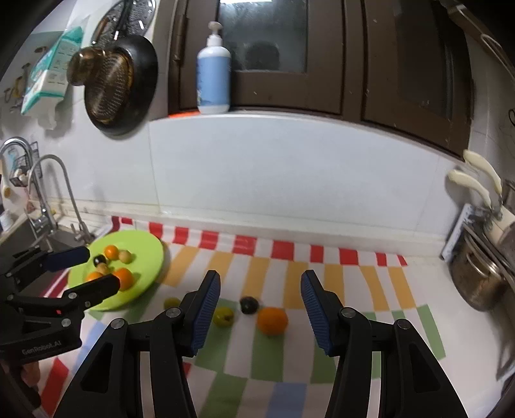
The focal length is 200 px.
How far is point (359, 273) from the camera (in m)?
0.33
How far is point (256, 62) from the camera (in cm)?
29.6
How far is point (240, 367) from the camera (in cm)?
18.8
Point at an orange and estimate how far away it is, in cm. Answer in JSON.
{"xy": [272, 321], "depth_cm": 21.8}
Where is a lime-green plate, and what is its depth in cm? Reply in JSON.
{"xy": [142, 244], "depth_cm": 35.0}
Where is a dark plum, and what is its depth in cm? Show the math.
Position in the image: (249, 304)
Edges: (239, 305), (259, 305)
Size in the image = 259 - 239 = 20 px
True size ≈ 2.7 cm
Distance = focal length * true size / size in the image = 200 * 2.7 / 20 = 27.0 cm
